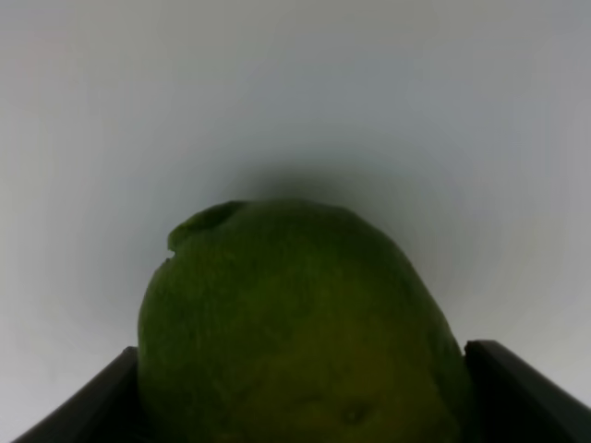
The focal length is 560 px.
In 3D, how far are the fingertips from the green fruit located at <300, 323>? 40 millimetres
